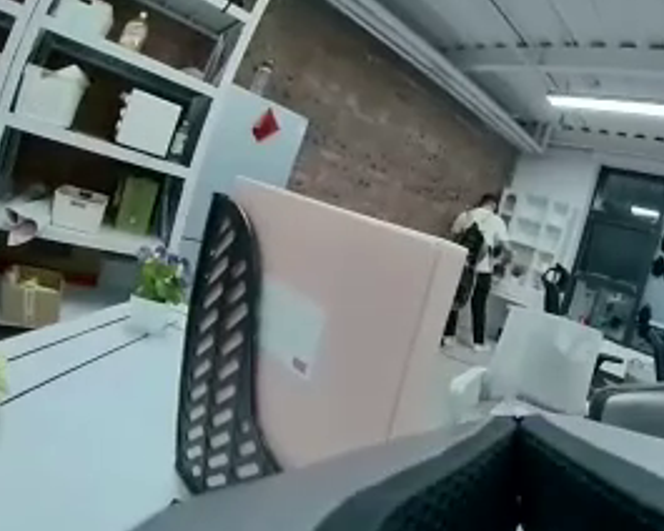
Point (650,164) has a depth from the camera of 321 centimetres.
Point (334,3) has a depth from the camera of 262 centimetres.
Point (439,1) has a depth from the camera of 267 centimetres.
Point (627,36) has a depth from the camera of 184 centimetres.
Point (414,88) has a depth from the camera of 344 centimetres.
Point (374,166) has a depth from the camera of 350 centimetres.
